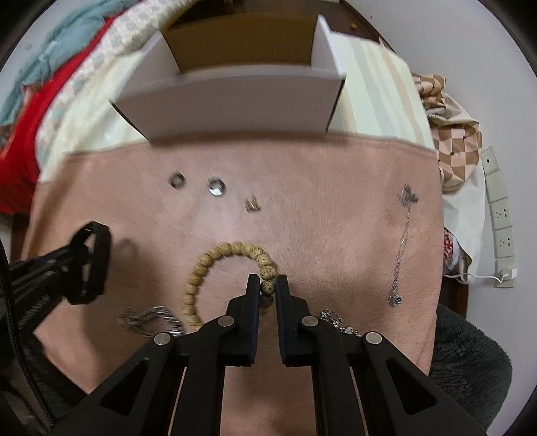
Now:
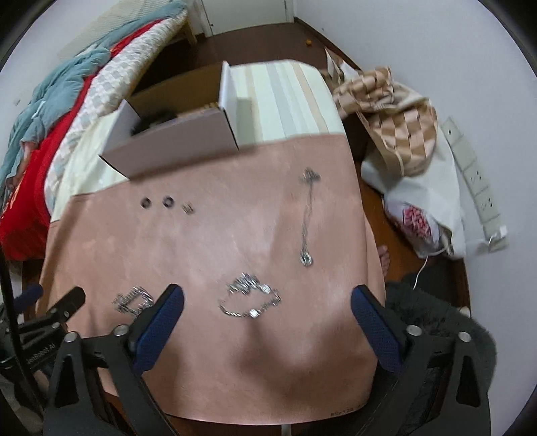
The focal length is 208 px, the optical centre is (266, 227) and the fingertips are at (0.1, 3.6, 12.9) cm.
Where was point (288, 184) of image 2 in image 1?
[386, 199]
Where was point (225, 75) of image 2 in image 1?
[326, 33]
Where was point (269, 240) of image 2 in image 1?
[359, 268]
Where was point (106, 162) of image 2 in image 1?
[119, 111]
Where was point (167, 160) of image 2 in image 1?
[219, 123]
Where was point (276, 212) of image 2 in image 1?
[370, 232]
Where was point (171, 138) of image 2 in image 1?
[242, 92]
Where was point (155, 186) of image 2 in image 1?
[194, 158]
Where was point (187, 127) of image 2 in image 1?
[271, 83]
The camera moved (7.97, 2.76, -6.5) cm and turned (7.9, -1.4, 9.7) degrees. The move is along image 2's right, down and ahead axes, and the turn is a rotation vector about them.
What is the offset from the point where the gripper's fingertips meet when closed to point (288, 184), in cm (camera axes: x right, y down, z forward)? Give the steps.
In image 1: (386, 199)
Lens distortion: too large to triangulate
Depth by eye: about 22.2 cm
Right of the camera = (x - centre x) * depth / focal length = (288 - 266) * 22.2 / 208 = 2.3 cm
Down from the camera = (y - centre y) * depth / focal length = (184 - 227) * 22.2 / 208 = -4.6 cm
From the fingertips = (right, down, depth) - fingertips = (2.3, -4.6, 22.2) - (0.1, 3.6, 12.9) = (2.2, -8.2, 9.3) cm
Would closing now pinch that exact spot? no
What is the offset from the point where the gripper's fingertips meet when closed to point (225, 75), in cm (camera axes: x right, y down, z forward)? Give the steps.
In image 1: (326, 33)
Lens distortion: too large to triangulate
Depth by eye: about 20.1 cm
Right of the camera: about -5.2 cm
Down from the camera: about -18.8 cm
From the fingertips = (right, down, depth) - fingertips = (-5.2, -18.8, 20.1) - (0.1, 3.6, 12.9) = (-5.3, -22.4, 7.2) cm
Would closing now pinch that exact spot? no
